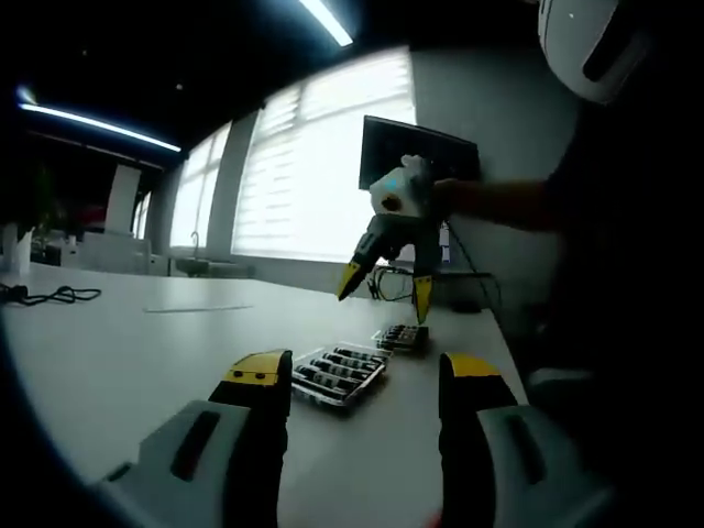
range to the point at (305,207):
1.73 m
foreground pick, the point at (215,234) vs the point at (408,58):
the point at (408,58)
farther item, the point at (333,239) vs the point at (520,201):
the point at (333,239)
